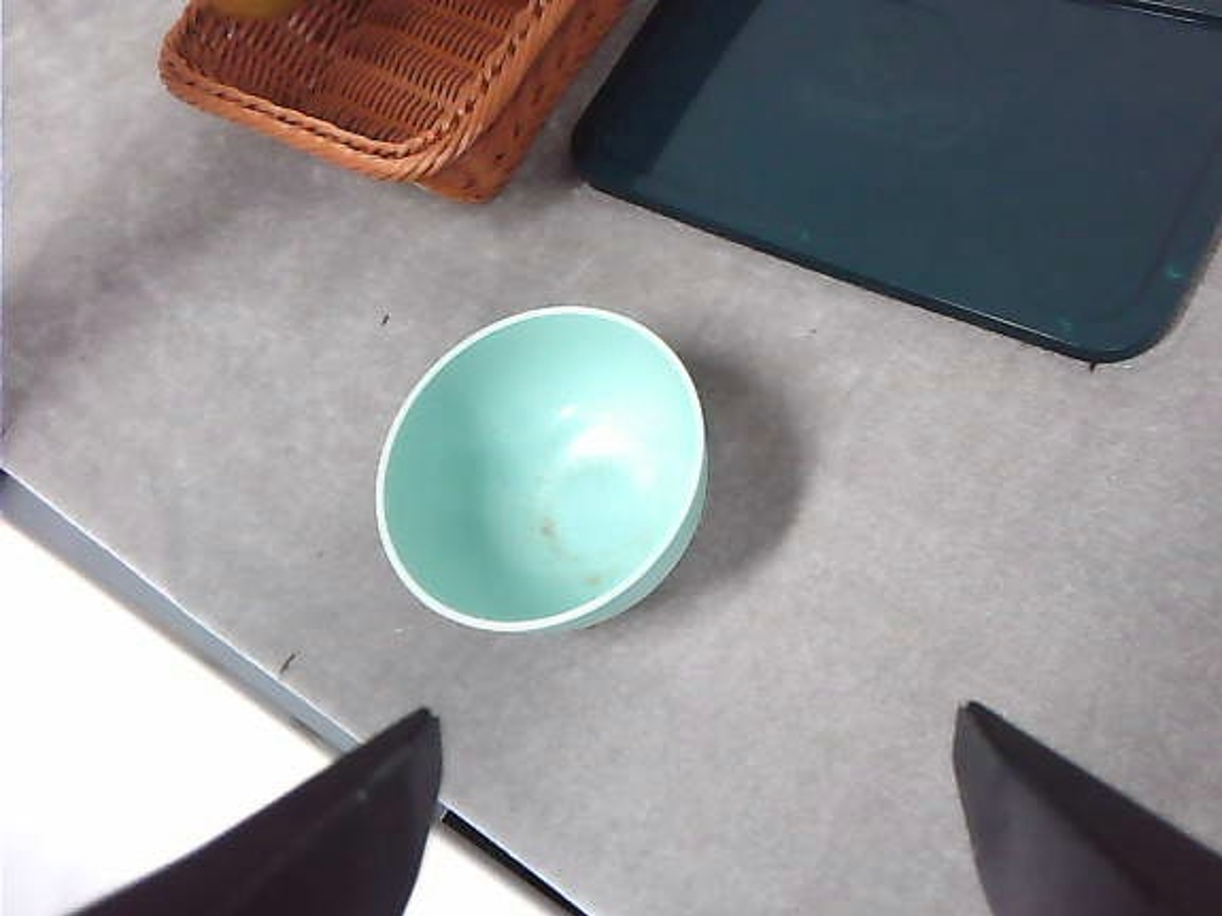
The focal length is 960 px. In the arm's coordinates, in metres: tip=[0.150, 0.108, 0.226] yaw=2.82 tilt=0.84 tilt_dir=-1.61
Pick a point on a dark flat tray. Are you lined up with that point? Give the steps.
Dark flat tray: pixel (946, 160)
Spot straight below the gripper: (890, 861)
Gap right in the image: about 0.044 m
Gap up in the image: about 0.262 m
Image right, in the arm's axes = (cos(yaw), sin(yaw)) = (cos(2.82), sin(2.82)) = (-0.949, 0.316)
Image up, in the arm's axes = (-sin(yaw), cos(yaw)) = (-0.316, -0.949)
Move = gap right * image right + gap up * image up = 0.044 * (-0.949, 0.316) + 0.262 * (-0.316, -0.949) = (-0.125, -0.235) m
Goal = tip + move = (0.150, 0.108) + (-0.125, -0.235) = (0.025, -0.127) m
Length of the move = sqrt((-0.125)^2 + (-0.235)^2) = 0.266 m
Lined up (within 0.02 m)? 0.266 >= 0.02, so no
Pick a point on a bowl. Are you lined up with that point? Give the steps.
Bowl: pixel (542, 470)
Spot straight below the gripper: (890, 861)
Gap right in the image: about -0.124 m
Gap up in the image: about 0.147 m
Image right, in the arm's axes = (cos(yaw), sin(yaw)) = (cos(2.82), sin(2.82)) = (-0.949, 0.316)
Image up, in the arm's axes = (-sin(yaw), cos(yaw)) = (-0.316, -0.949)
Move = gap right * image right + gap up * image up = -0.124 * (-0.949, 0.316) + 0.147 * (-0.316, -0.949) = (0.071, -0.179) m
Goal = tip + move = (0.150, 0.108) + (0.071, -0.179) = (0.221, -0.071) m
Length of the move = sqrt(0.071^2 + (-0.179)^2) = 0.193 m
Lined up (within 0.02 m)? 0.193 >= 0.02, so no
